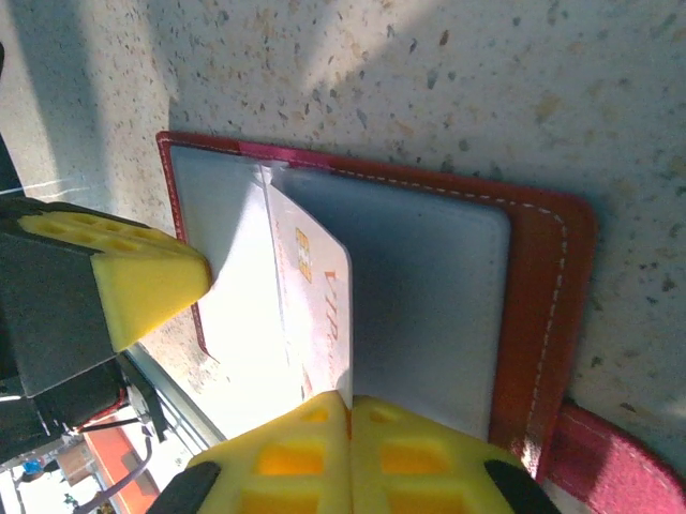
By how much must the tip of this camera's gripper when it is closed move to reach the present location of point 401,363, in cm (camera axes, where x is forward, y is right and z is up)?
(0.9, 1.2, 1.0)

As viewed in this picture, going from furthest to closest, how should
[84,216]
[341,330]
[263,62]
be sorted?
1. [84,216]
2. [263,62]
3. [341,330]

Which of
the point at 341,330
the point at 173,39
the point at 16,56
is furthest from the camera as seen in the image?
the point at 16,56

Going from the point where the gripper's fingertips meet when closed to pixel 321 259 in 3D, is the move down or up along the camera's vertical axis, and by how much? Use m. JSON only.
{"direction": "up", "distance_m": 0.035}

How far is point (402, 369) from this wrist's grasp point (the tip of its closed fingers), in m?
0.018

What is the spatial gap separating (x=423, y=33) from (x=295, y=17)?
36 mm

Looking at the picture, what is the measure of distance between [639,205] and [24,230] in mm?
160

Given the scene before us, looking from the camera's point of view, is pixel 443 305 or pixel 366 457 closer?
pixel 366 457

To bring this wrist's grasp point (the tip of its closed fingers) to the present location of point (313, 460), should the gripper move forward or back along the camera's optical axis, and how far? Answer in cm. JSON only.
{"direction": "back", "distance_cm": 2.3}

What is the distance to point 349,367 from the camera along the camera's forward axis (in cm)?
8.4

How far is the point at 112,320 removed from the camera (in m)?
0.137

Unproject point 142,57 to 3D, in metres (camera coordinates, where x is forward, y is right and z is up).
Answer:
(0.159, -0.077, 0.078)

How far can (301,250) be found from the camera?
10.2 centimetres

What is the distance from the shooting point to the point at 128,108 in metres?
0.187

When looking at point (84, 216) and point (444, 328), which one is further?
point (84, 216)

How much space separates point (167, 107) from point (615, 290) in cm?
15.7

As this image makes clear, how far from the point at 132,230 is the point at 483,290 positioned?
14.2cm

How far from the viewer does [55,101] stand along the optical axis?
10.77 inches

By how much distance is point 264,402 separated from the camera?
0.604ft

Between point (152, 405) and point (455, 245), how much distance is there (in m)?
0.386

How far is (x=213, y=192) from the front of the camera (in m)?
0.138

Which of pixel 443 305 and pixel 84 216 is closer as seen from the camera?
pixel 443 305

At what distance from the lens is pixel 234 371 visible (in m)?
0.196

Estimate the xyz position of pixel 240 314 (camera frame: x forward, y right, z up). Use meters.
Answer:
(0.160, -0.040, -0.020)

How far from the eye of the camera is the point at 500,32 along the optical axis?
6.6 cm

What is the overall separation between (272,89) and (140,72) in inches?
3.44

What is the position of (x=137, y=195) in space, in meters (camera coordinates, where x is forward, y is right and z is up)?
(0.219, -0.109, 0.035)
